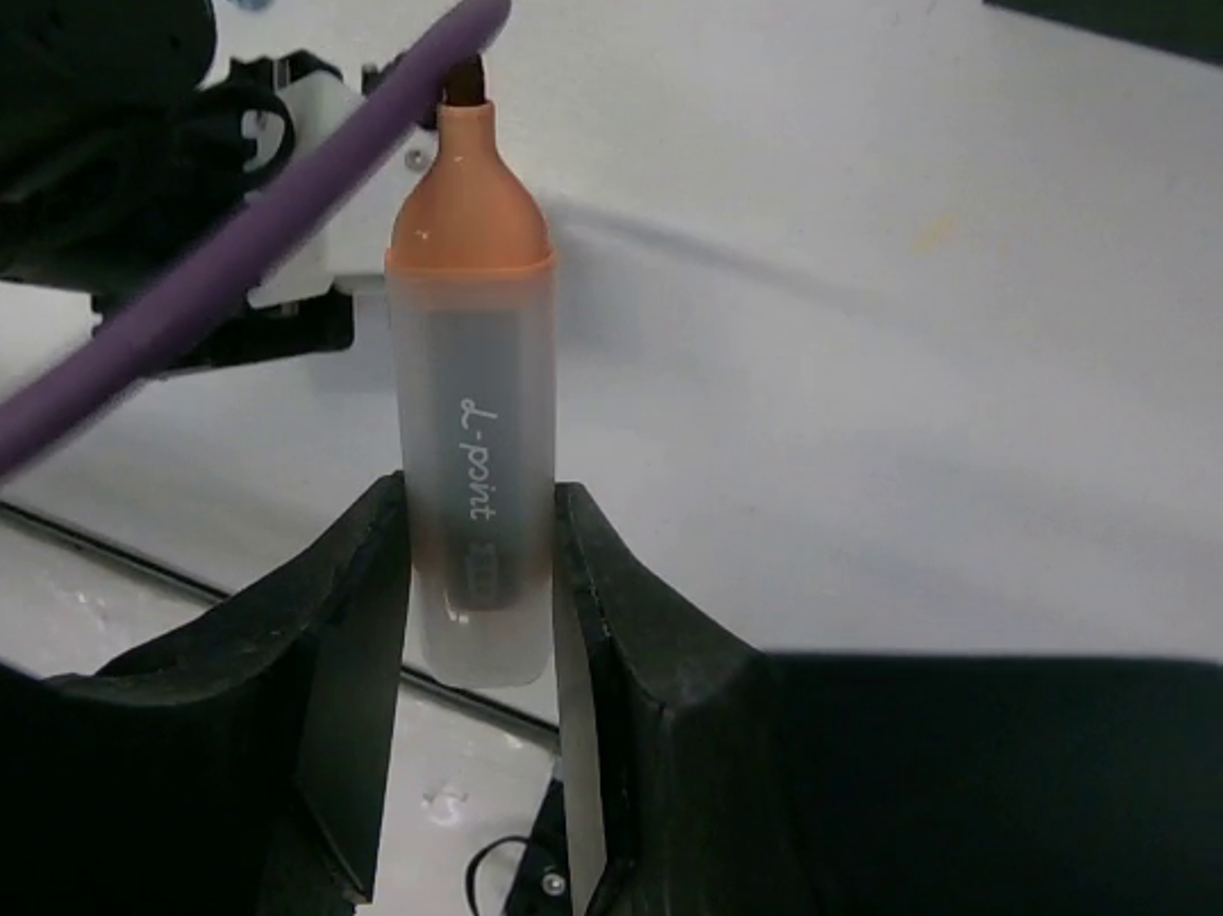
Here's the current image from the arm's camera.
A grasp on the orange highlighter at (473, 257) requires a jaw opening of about 0.022 metres.
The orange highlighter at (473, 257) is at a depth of 0.115 metres.
